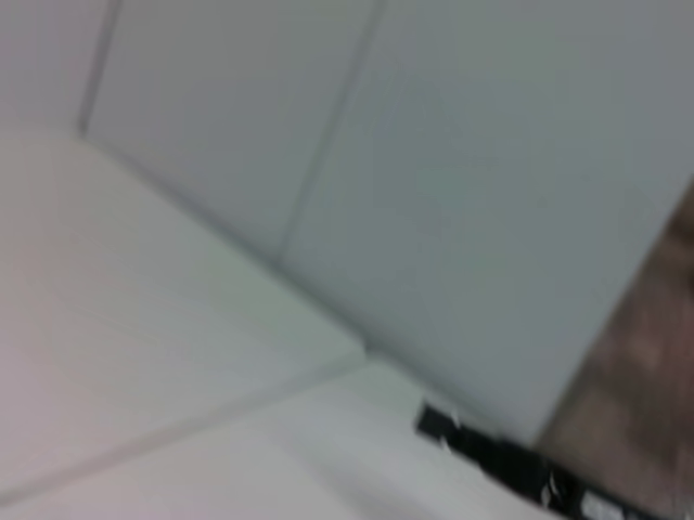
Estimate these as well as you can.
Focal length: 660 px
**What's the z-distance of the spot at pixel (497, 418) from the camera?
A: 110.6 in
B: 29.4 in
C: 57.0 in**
B

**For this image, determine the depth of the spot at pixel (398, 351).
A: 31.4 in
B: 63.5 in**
A

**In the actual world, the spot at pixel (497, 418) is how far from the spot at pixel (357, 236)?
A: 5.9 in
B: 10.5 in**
B

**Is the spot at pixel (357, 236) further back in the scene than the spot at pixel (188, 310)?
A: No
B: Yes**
B

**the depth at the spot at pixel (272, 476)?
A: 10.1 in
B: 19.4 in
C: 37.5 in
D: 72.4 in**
B

